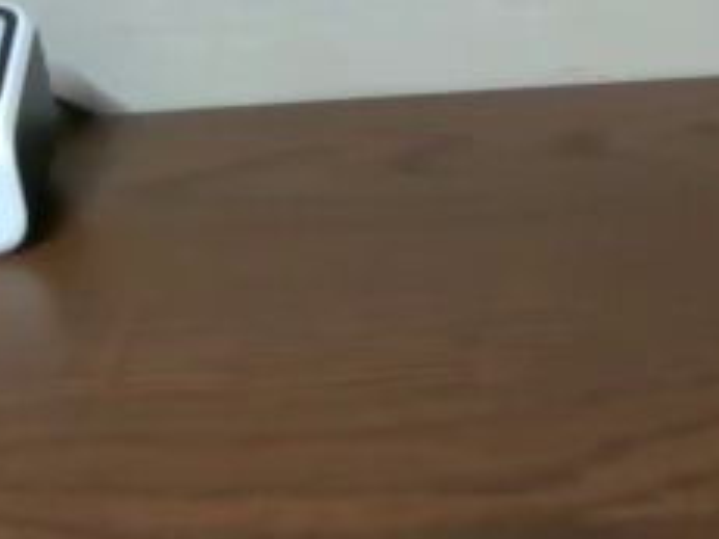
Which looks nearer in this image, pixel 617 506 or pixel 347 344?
pixel 617 506

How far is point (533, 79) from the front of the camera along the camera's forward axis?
23.20 inches

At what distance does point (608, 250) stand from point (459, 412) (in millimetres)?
127

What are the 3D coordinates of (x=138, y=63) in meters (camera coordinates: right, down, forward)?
(-0.125, -0.118, 0.586)

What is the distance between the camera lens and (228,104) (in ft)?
1.982

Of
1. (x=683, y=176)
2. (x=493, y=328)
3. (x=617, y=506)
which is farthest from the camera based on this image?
(x=683, y=176)

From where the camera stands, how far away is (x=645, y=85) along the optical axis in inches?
23.34

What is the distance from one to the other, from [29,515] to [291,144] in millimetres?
276

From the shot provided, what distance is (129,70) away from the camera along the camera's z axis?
1.930ft

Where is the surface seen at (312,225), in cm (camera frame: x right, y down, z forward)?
(-2.1, -2.1, 48.9)

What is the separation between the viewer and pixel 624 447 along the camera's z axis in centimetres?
34.3

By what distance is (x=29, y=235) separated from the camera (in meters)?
0.502

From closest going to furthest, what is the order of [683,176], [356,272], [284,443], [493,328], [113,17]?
[284,443], [493,328], [356,272], [683,176], [113,17]

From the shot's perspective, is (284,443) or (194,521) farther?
(284,443)

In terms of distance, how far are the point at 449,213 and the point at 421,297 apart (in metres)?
0.071

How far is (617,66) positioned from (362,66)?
0.150 m

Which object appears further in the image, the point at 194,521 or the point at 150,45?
the point at 150,45

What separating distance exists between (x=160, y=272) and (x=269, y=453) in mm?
137

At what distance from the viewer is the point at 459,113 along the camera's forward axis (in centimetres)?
58.3

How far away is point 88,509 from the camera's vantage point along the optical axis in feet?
1.130

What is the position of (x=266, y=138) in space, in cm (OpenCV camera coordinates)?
(-5.1, -7.4, 57.5)

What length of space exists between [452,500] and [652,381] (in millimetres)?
94

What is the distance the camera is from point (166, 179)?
1.784ft
